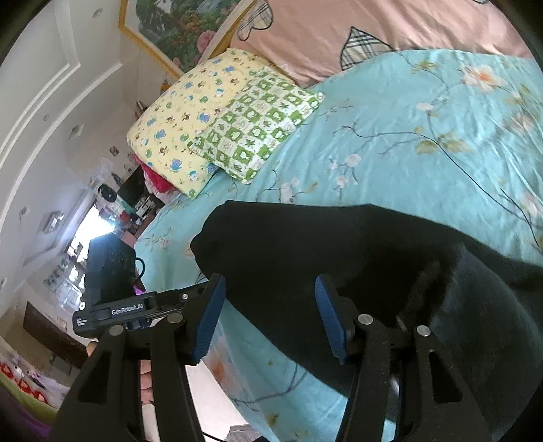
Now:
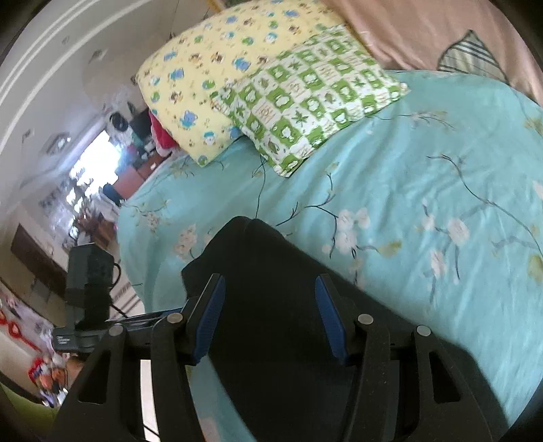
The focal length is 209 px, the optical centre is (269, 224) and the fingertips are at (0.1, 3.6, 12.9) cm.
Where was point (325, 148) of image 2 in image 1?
[271, 157]
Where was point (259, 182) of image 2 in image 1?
[234, 193]
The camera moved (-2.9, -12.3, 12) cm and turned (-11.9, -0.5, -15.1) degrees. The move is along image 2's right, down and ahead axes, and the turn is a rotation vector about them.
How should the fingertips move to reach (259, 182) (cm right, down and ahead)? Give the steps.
Match in image 1: (234, 193)
Lens distortion: small
Corrected for the turn = (234, 193) rotated by (11.9, 0.5, 15.1) degrees = (250, 139)
Shift in y = 139 - 182 = -43 px
Pixels from centre = 139 - 224 = -85 px
Depth = (focal length * move down - pixels from centre * move ahead) / shift = (209 * (-12.3) - (-85) * 12) / (-43) = (-2570.7 - (-1020)) / (-43) = -1550.7 / (-43) = 36.1 cm
Right of the camera = (x - centre x) * depth / focal length = (259 - 269) * 36.1 / 209 = -1.7 cm
Down from the camera = (y - centre y) * depth / focal length = (182 - 224) * 36.1 / 209 = -7.3 cm
From the fingertips = (right, down, depth) - fingertips = (-1.7, -7.3, 36.1) - (0.1, 3.6, 12.9) = (-1.8, -10.9, 23.2) cm
If I closed now, would that point be between the fingertips? no
